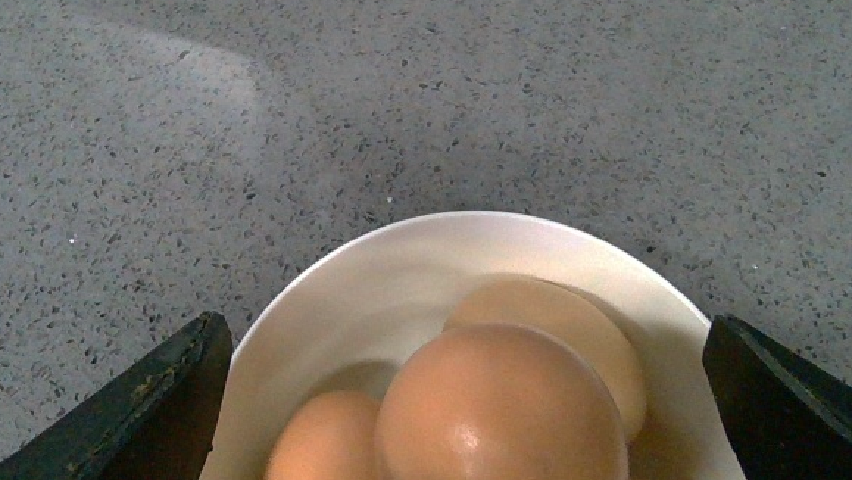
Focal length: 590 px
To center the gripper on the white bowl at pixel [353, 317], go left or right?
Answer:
Pretty sure it's left.
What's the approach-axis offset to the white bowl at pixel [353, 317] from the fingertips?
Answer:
About 3.7 cm.
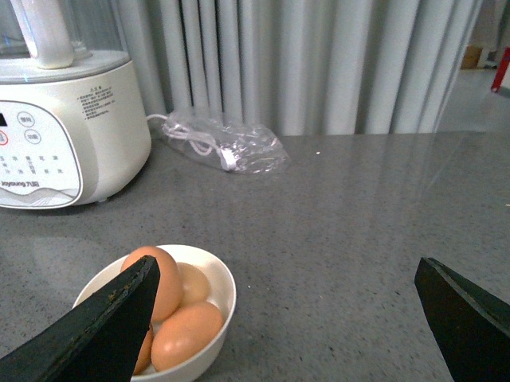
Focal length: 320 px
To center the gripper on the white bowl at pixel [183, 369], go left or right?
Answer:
Pretty sure it's left.
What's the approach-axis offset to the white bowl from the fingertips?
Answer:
About 3.9 cm.
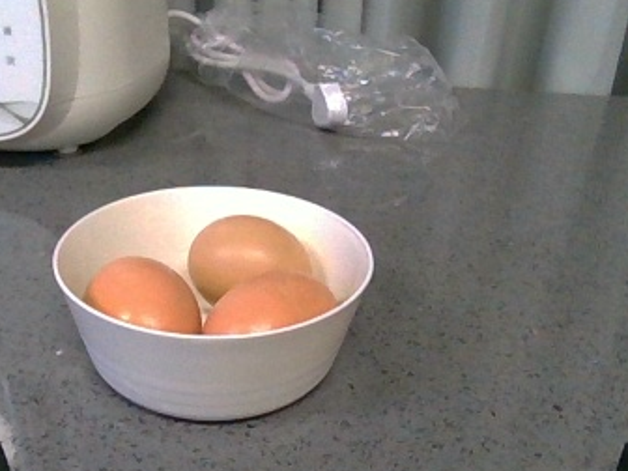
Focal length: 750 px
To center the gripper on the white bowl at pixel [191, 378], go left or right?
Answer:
Pretty sure it's left.
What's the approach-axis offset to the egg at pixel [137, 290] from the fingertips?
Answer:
About 15.6 cm.
